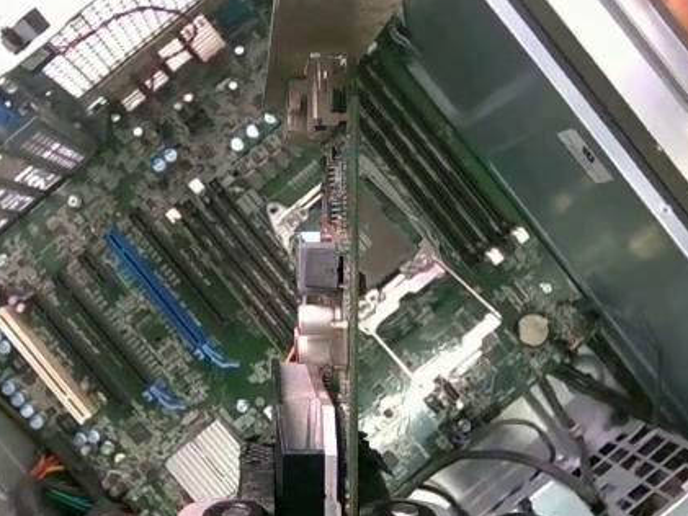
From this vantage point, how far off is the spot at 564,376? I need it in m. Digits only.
0.433
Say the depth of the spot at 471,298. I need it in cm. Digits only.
41.4
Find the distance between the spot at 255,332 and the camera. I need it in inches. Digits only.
15.7
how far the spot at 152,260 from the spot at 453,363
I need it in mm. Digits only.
189
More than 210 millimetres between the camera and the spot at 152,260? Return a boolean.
True
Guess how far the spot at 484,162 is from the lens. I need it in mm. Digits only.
411
